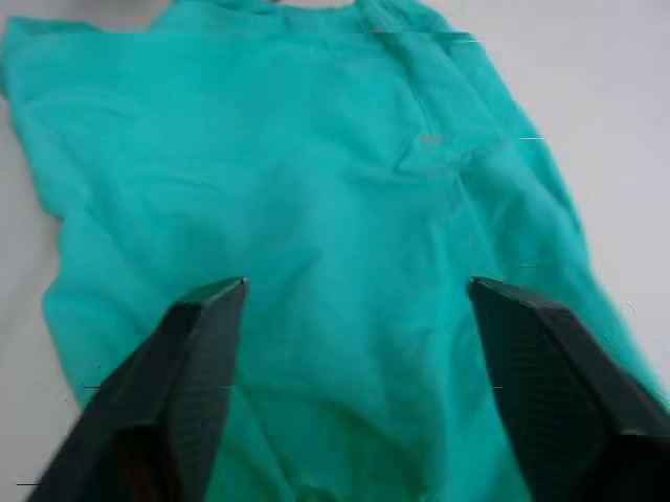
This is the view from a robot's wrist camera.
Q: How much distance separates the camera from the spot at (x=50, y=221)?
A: It's roughly 170 millimetres from the lens.
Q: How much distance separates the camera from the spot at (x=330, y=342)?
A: It's roughly 132 millimetres from the lens.
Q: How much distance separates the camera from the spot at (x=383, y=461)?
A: It's roughly 118 millimetres from the lens.
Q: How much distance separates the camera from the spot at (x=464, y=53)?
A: It's roughly 253 millimetres from the lens.
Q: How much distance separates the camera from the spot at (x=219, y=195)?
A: It's roughly 184 millimetres from the lens.
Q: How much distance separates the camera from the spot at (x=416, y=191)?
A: It's roughly 194 millimetres from the lens.
